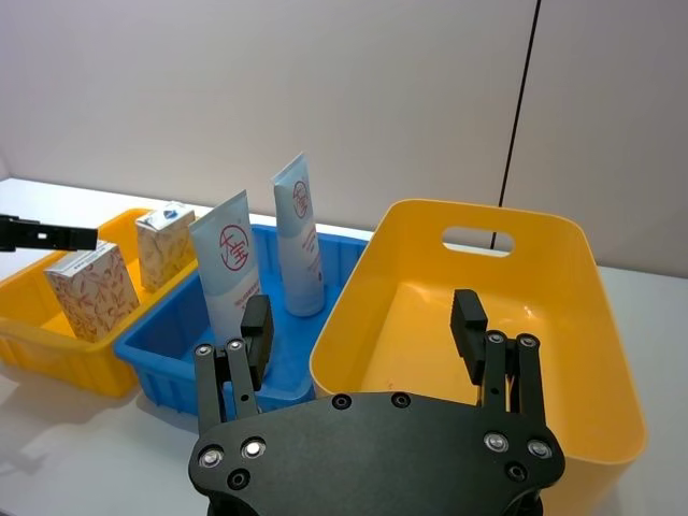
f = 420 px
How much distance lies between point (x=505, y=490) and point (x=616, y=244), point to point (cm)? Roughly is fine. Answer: 57 centimeters.
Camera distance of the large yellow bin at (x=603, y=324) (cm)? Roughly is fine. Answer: 28 centimeters.
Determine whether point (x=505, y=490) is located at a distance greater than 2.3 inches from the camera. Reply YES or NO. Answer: YES.
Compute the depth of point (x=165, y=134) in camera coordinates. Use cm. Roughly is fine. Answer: 68 centimeters.
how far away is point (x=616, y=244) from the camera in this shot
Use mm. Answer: 557 millimeters.
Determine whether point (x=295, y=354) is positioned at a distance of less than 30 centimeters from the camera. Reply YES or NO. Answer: NO.
